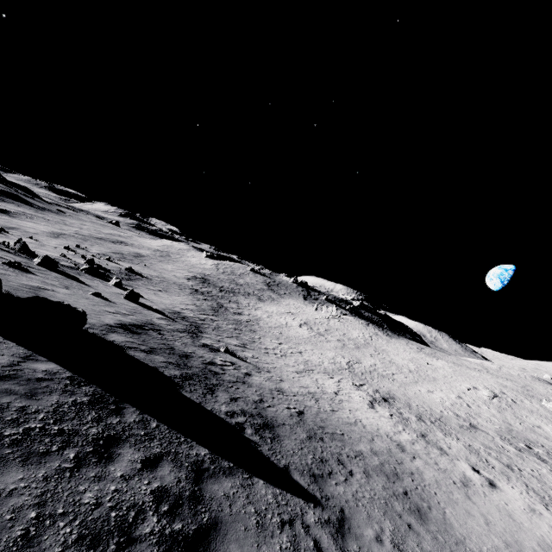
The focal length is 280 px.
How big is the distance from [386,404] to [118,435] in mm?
22440

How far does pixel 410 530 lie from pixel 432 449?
31.1 ft

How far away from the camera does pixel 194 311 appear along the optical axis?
37719 millimetres

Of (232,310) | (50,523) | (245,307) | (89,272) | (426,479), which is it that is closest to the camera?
(50,523)

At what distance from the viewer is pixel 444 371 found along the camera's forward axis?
128 ft

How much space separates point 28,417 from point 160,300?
32.4 meters

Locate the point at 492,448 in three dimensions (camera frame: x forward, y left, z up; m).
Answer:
(18.64, -14.59, -11.62)

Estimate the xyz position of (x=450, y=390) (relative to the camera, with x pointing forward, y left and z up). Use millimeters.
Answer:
(32312, -20448, -13379)

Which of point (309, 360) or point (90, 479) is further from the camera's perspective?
point (309, 360)

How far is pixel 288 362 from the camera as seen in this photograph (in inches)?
1113

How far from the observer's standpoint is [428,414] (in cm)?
2331

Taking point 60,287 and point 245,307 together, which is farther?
point 245,307

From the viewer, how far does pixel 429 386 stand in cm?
3253

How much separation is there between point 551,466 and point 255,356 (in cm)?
2114

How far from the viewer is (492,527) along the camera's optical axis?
10008 mm

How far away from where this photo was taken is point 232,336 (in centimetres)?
3072

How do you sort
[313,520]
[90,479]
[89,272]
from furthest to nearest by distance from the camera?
[89,272] > [313,520] > [90,479]

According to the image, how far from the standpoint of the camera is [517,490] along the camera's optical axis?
44.4ft

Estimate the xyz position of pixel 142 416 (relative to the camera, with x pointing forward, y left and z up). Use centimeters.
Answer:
(767, 370, -389)

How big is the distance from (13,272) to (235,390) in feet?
53.9

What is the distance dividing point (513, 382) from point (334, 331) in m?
27.5

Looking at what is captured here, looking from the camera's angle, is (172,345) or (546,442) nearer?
(172,345)

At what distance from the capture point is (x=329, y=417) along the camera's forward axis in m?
14.9
